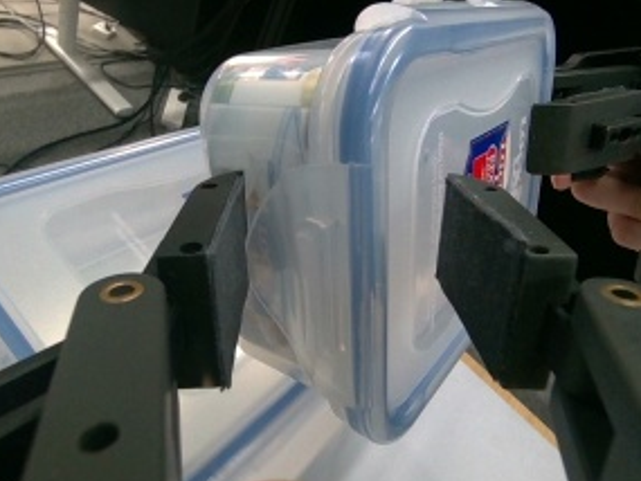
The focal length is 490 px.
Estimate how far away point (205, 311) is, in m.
0.081
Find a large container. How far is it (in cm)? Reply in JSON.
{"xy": [347, 118], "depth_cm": 9.5}
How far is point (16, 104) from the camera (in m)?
1.532
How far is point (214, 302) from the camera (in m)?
0.081
